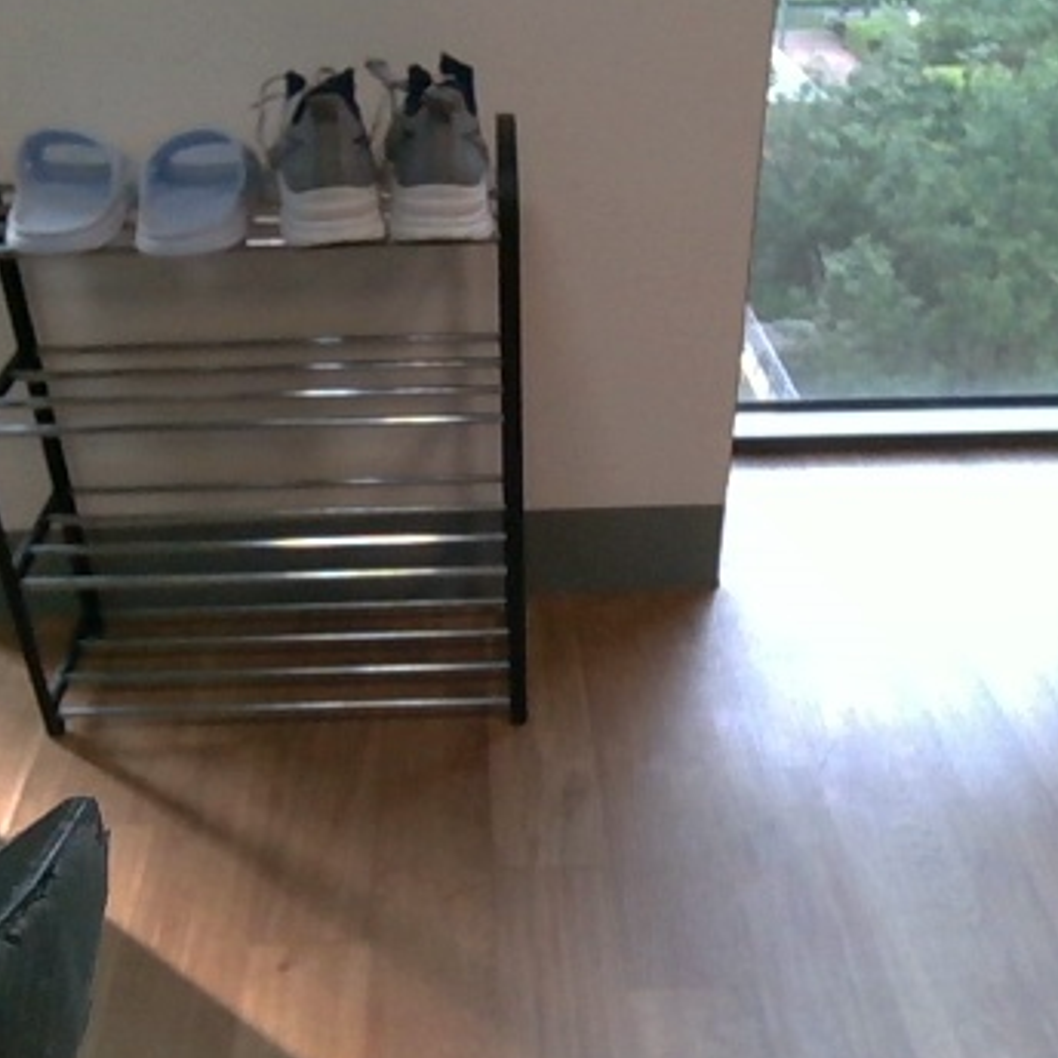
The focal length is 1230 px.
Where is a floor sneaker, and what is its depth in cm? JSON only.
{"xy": [438, 155], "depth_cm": 109.7}
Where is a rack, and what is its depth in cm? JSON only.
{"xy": [342, 582], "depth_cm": 144.7}
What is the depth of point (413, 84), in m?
1.106
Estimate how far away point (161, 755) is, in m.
1.209
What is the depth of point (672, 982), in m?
0.989
